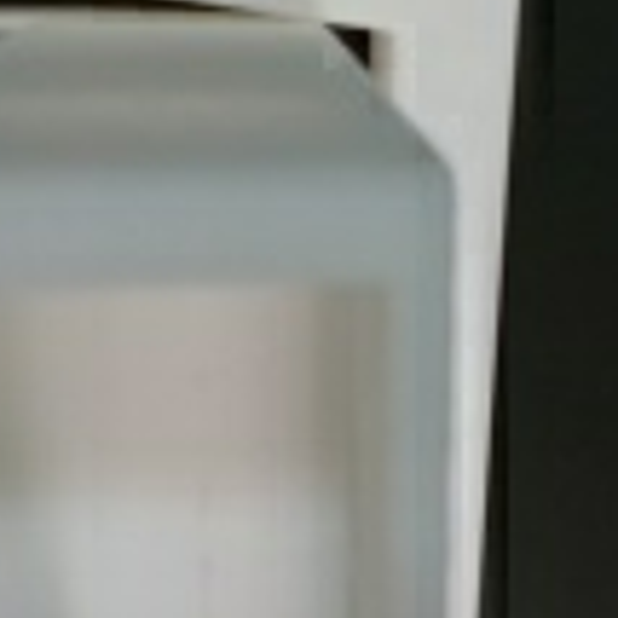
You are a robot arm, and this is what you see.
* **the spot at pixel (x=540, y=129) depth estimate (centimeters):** 17.8
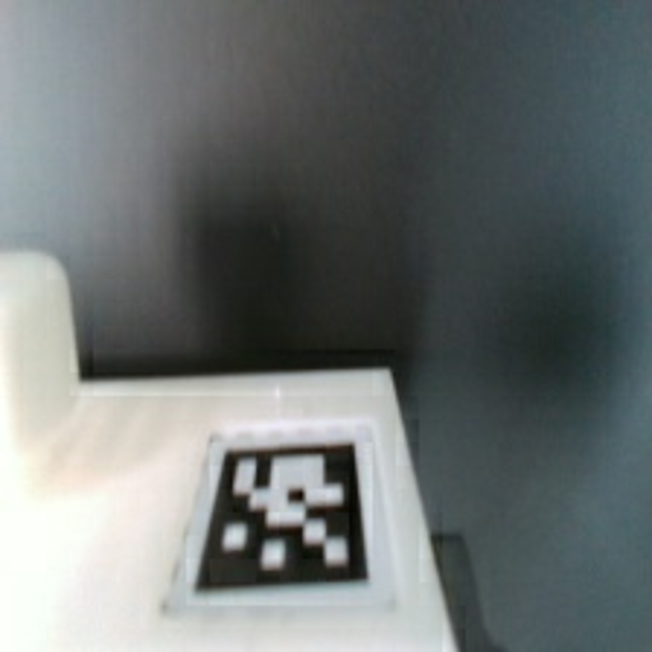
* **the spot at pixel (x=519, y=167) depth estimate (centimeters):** 8.8
